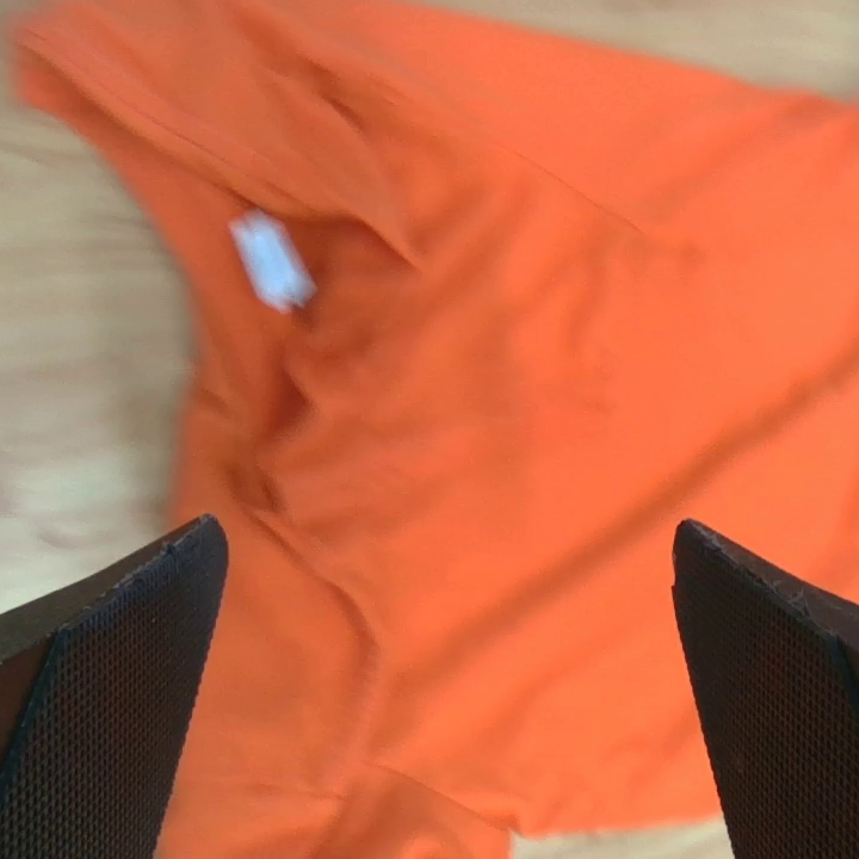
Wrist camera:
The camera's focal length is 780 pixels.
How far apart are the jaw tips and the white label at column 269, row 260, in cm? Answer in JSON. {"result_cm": 15.6}
